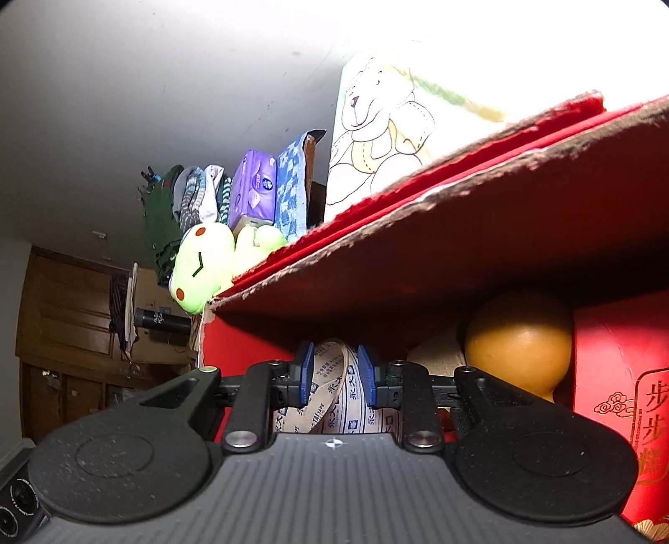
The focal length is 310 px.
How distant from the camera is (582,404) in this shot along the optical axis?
0.085 metres

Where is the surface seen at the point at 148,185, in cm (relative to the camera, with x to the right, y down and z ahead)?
(-54.8, -25.1, 76.2)

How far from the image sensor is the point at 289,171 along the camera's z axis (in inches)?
20.00

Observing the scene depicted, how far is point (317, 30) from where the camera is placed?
0.366 metres

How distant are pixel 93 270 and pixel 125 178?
5.564 ft

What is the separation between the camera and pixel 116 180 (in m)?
0.795

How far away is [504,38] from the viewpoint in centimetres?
19.1

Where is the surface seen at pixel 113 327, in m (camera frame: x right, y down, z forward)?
(-0.896, 0.219, 0.999)

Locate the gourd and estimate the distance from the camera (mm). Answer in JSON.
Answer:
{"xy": [519, 347], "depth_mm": 108}

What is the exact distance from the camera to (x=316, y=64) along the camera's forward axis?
434 mm

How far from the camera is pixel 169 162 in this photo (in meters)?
0.721

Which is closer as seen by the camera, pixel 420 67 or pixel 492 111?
pixel 492 111

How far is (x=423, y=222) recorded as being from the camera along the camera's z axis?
7.9 cm

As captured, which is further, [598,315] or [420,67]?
[420,67]

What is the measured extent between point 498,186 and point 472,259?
4.0 centimetres

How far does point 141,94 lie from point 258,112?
264 millimetres

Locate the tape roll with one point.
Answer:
[334,401]

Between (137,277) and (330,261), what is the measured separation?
1177 millimetres

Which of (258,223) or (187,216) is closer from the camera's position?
(258,223)
